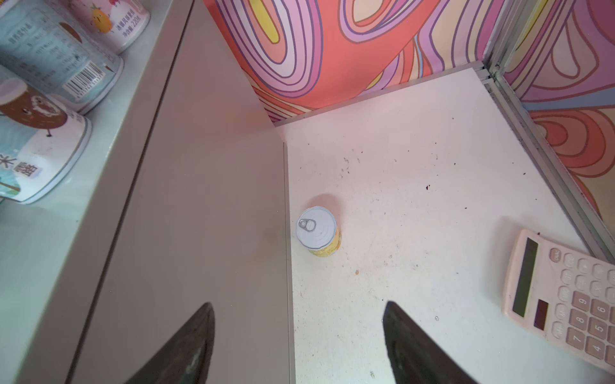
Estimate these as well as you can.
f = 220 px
For alignment with the yellow can, what lateral step should the arm take?
(1) 0.05 m to the left (2) 0.05 m to the right
Answer:
2
In the approach direction, what's the distance between the fingertips and the yellow can?
(1) 0.24 m (2) 0.43 m (3) 0.76 m
Answer:
1
